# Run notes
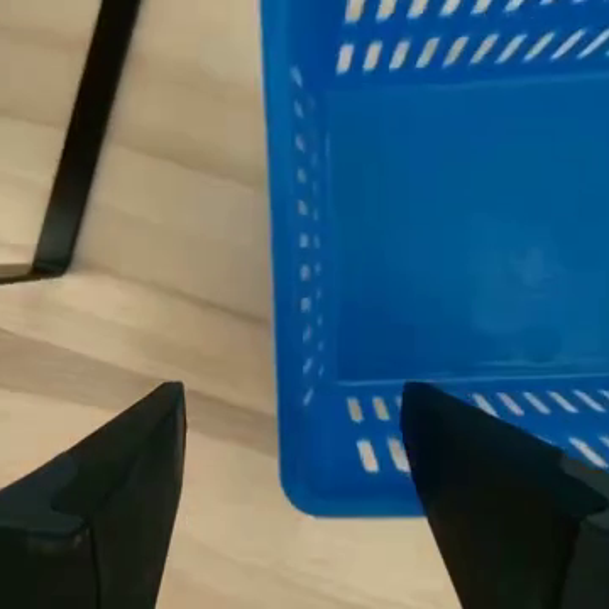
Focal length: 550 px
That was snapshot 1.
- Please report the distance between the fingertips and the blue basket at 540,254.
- 102 millimeters, roughly.
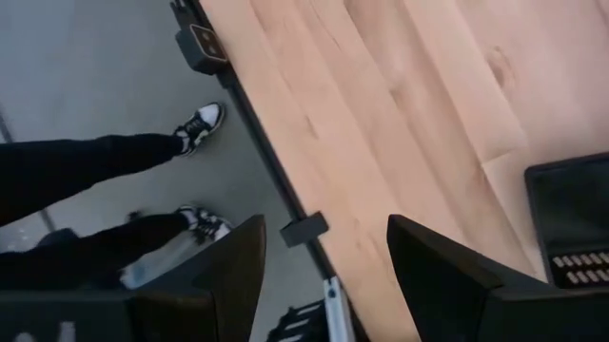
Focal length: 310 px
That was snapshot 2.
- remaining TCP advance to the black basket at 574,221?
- Estimated 143 millimeters.
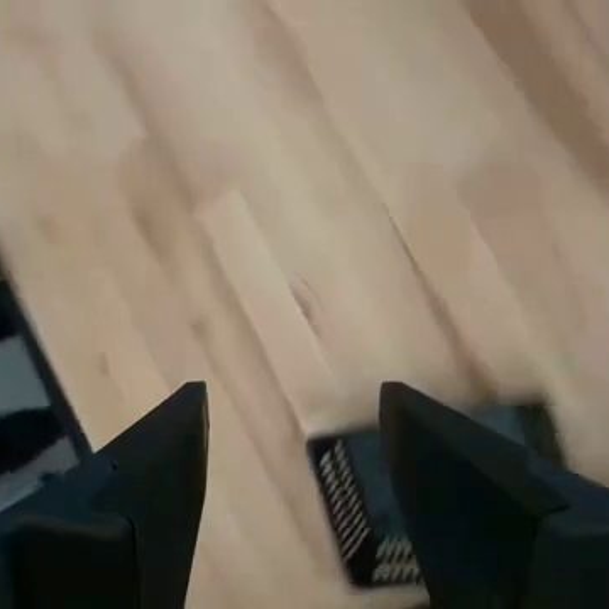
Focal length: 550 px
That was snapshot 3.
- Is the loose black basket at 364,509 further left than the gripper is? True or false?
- false
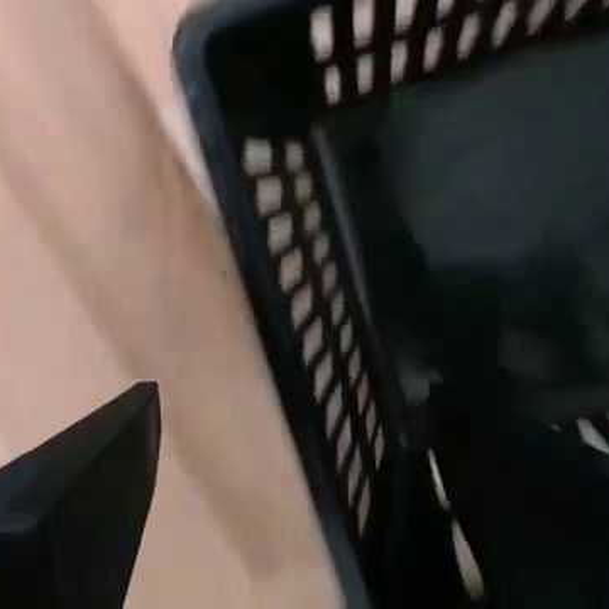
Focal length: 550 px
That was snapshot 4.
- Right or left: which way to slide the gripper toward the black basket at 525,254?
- Looks like right.
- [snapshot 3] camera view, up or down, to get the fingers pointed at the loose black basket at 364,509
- Go down.
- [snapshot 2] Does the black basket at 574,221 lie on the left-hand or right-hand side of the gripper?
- For the black basket at 574,221, it's right.
